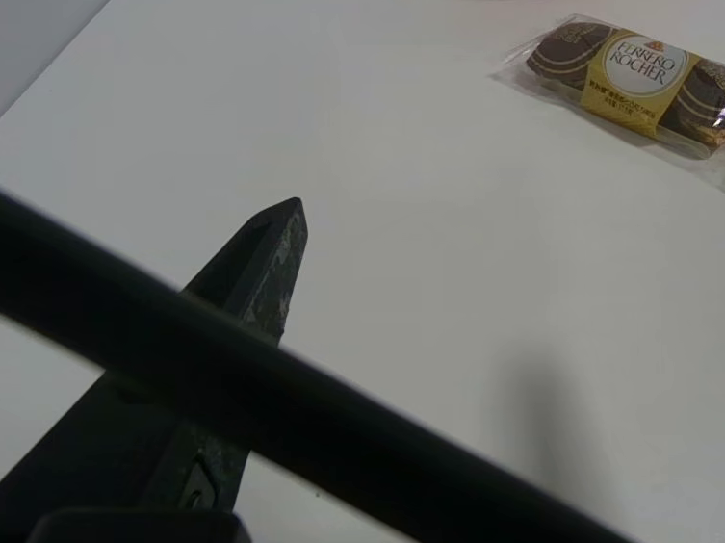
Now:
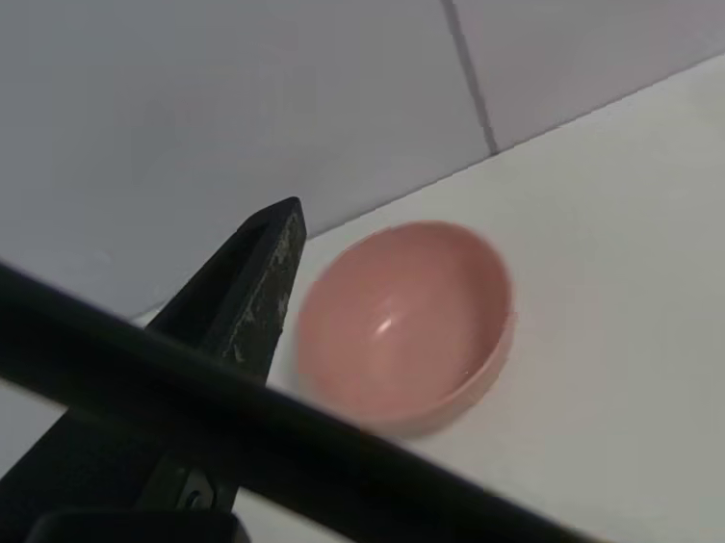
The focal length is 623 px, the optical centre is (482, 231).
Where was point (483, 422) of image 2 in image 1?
[563, 1]
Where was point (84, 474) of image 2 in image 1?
on the gripper
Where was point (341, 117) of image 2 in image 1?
out of view
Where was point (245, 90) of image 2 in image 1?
out of view
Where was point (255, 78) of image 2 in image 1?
out of view
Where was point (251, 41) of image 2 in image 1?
out of view
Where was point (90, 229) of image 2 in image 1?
out of view
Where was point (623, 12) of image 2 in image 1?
out of view
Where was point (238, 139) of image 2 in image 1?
out of view
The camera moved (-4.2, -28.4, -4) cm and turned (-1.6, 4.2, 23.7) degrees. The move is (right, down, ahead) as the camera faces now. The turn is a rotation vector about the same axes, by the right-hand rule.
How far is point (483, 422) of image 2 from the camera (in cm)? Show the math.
Same point in image 1: (563, 1)
Lens distortion: small
Corrected for the turn = (563, 1) rotated by (1.6, -4.2, -23.7) degrees = (415, -22)
Shift in y = -22 − 422 = -444 px
Pixels from centre = -22 − 231 = -253 px
Depth = (focal length × move down − pixels from centre × move ahead) ÷ shift = (623 × (-28.4) − (-253) × (-4)) ÷ (-444) = (-17693.2 − 1012) ÷ (-444) = -18705.2 ÷ (-444) = 42.1 cm
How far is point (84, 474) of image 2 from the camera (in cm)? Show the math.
Same point in image 1: it moves with the camera, so can't triangulate
Depth by eye ≈ 6.5 cm
